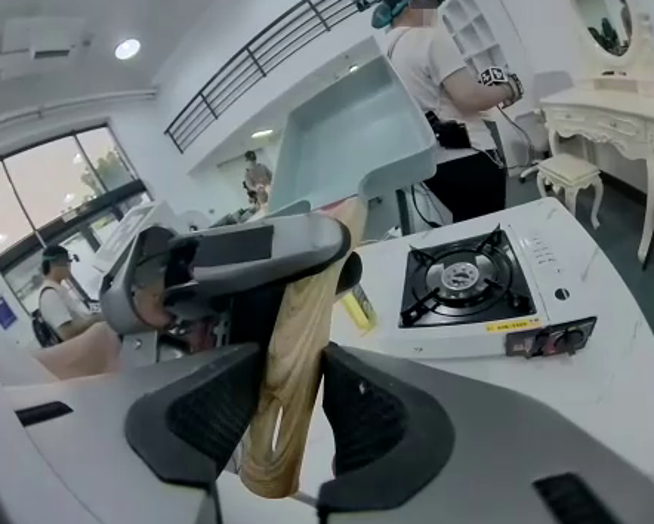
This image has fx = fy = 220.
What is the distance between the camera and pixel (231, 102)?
12.3 ft.
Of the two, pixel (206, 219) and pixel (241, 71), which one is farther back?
Pixel (206, 219).
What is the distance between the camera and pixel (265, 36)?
9.7 ft.
